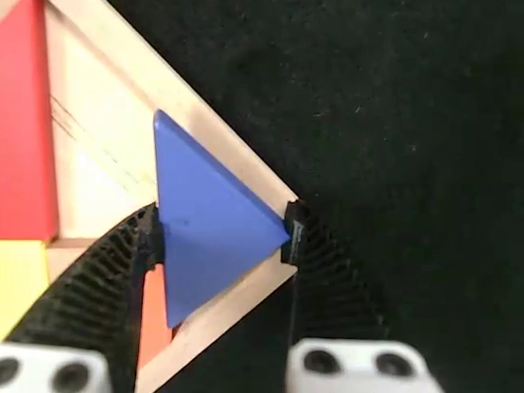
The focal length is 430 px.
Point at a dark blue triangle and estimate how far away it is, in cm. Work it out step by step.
Location: (219, 229)
Edge pixels: (160, 219), (271, 210)
Apparent span = √((271 − 160)² + (219 − 210)²) = 111 px
Physical span ≈ 3.3 cm
Distance = focal length × physical span ÷ apparent span = 430 × 3.3 ÷ 111 = 12.8 cm
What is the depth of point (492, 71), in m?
0.14
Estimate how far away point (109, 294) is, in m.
0.09
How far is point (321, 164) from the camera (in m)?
0.14
